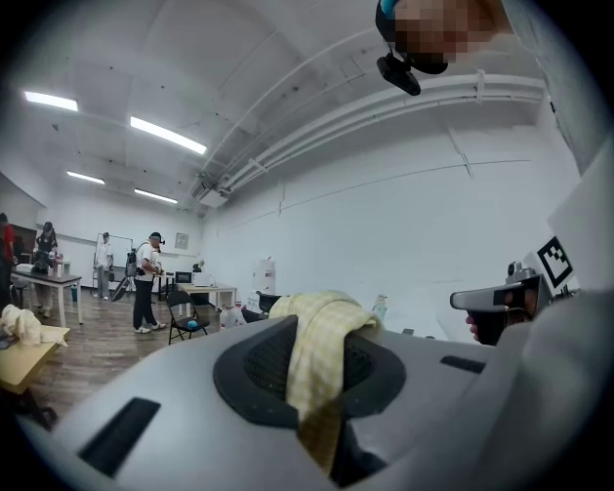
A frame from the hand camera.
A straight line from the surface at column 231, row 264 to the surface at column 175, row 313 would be 182 cm long.
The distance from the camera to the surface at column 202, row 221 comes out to 491 cm.
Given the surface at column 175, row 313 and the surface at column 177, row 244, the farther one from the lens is the surface at column 177, row 244.
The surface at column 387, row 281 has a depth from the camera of 131 cm.
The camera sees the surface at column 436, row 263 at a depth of 106 cm.
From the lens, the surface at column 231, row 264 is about 308 cm away.
